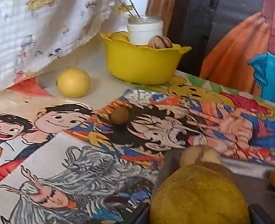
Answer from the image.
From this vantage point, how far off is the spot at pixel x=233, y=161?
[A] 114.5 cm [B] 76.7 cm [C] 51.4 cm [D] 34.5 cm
D
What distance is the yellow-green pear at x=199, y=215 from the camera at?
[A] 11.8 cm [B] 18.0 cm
A
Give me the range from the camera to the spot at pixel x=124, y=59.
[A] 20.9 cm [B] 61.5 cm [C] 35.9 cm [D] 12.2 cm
B
